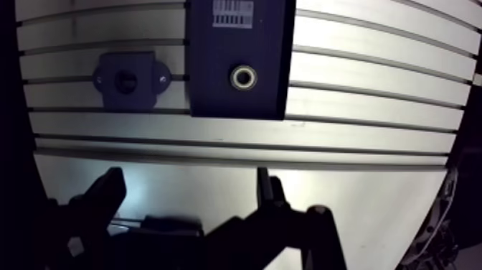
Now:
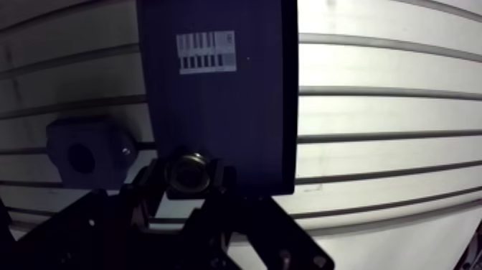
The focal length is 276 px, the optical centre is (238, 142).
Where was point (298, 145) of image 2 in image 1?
[289, 87]
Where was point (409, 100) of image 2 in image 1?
[374, 66]
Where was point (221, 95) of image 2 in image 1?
[239, 44]
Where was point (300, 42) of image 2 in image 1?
[297, 14]
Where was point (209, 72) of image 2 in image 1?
[233, 27]
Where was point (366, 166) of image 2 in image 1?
[339, 112]
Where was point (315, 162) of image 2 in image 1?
[300, 103]
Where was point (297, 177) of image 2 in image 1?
[286, 112]
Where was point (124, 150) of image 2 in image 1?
[162, 78]
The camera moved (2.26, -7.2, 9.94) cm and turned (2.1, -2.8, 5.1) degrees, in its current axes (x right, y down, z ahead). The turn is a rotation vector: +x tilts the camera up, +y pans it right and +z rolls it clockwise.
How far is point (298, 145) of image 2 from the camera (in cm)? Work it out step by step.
In image 1: (289, 87)
Lens distortion: small
Corrected for the turn = (289, 87) rotated by (-2.1, 2.8, -5.1) degrees = (298, 92)
Shift in y = 92 - 145 = -53 px
Pixels from centre = 92 - 142 = -50 px
Depth = (focal length · move down - pixels from centre · move ahead) / shift = (276 · (-7.2) - (-50) · 9.94) / (-53) = (-1987.2 - (-497)) / (-53) = -1490.2 / (-53) = 28.1 cm
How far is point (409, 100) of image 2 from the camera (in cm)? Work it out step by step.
In image 1: (374, 66)
Lens distortion: too large to triangulate
Depth by eye ≈ 25.3 cm
